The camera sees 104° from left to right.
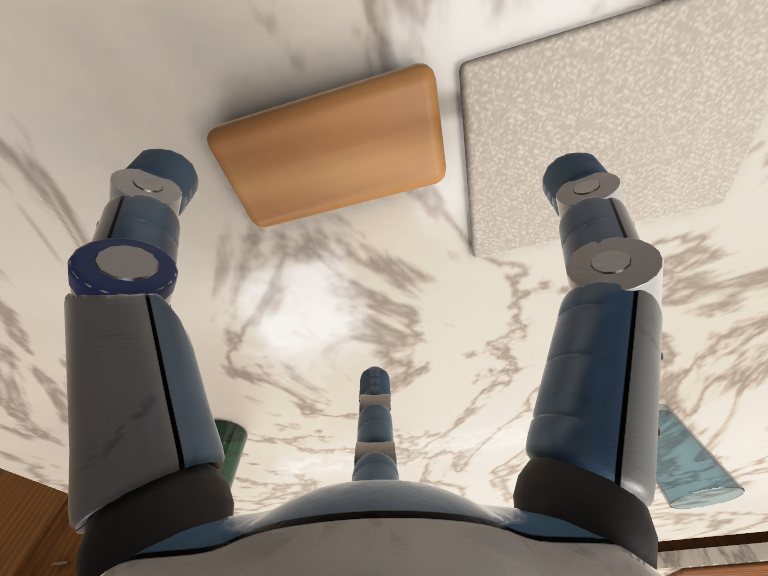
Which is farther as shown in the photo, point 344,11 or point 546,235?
point 546,235

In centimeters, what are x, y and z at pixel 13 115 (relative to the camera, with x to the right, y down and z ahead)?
(-21.5, -10.0, 17.4)

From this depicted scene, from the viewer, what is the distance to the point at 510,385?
0.36 meters

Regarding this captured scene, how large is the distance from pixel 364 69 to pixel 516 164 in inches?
4.26

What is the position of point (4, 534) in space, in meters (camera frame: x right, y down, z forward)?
(-2.195, 1.425, 1.730)

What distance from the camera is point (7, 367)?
31.2 cm

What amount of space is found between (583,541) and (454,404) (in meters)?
0.38

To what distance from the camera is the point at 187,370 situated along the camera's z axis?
5.7 cm

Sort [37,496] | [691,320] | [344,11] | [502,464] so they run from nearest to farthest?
[344,11] < [691,320] < [502,464] < [37,496]

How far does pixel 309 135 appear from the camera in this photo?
0.16 metres

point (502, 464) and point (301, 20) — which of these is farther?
point (502, 464)

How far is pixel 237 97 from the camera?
17.2cm

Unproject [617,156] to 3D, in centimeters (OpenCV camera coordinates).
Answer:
(15.0, -8.4, 19.2)

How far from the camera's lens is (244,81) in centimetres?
16.7

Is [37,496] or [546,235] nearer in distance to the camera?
[546,235]

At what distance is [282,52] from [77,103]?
4.85 inches

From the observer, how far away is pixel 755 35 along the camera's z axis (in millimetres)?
156

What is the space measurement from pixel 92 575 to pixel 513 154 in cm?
22.7

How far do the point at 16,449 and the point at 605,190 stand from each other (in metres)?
0.72

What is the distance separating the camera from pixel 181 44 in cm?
15.7

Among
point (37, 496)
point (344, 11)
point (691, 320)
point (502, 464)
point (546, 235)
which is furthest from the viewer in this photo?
point (37, 496)

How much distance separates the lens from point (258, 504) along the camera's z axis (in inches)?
23.53

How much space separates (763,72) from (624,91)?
75 millimetres
